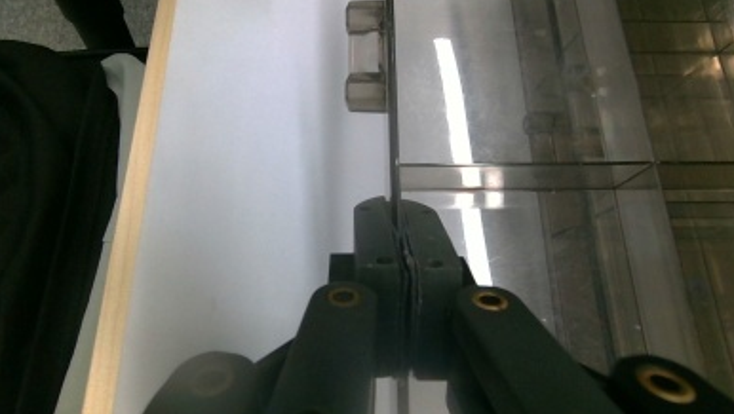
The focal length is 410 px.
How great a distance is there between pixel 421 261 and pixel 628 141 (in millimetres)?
167

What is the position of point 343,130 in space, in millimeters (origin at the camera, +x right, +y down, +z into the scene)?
(-12, -38, 203)

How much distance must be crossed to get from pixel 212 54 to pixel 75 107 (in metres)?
0.165

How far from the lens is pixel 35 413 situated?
237 millimetres

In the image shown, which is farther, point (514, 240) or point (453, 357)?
point (514, 240)

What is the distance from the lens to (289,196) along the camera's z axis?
0.191m

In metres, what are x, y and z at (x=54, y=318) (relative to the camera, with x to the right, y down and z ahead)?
(-0.197, 0.070, 0.253)

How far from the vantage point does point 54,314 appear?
25.3 cm

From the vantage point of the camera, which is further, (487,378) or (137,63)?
(137,63)

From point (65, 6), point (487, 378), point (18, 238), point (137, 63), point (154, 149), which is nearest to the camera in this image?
point (487, 378)

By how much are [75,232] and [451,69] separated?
0.261 m

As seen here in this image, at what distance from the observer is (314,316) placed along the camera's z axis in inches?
2.59

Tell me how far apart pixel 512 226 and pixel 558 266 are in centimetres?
2.5

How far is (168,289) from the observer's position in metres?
0.177

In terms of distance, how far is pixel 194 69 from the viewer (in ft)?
0.693

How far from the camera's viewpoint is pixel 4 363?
237mm

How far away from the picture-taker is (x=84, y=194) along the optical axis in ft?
0.916
